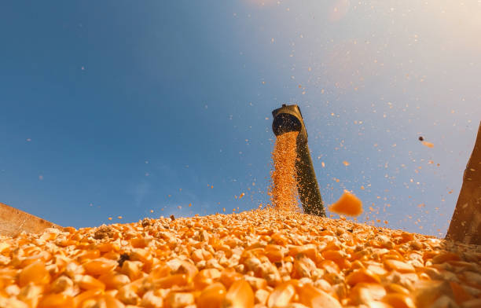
(1) Estimate depth: the orange corn kernel at (x=366, y=293). Measure in centimetres.
Solution: 8 cm
(2) What's the end-to-end length of the yellow corn kernel at (x=99, y=266)? Measure in centimetres.
Solution: 1 cm
(3) Say how far the yellow corn kernel at (x=99, y=266) is from the orange corn kernel at (x=366, y=293). Measure in centimetres.
Solution: 9 cm
